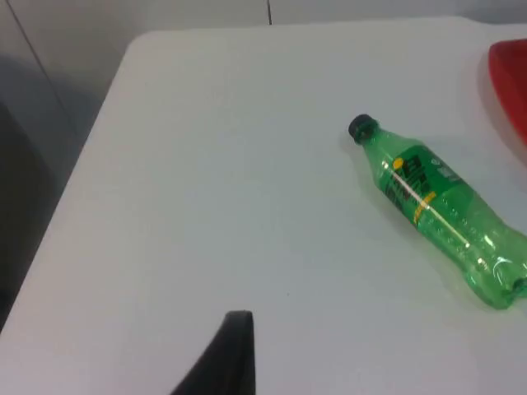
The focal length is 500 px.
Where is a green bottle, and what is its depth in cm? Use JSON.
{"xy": [431, 195], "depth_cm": 44.9}
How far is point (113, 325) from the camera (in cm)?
45.6
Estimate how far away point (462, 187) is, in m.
0.446
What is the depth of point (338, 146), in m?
0.578
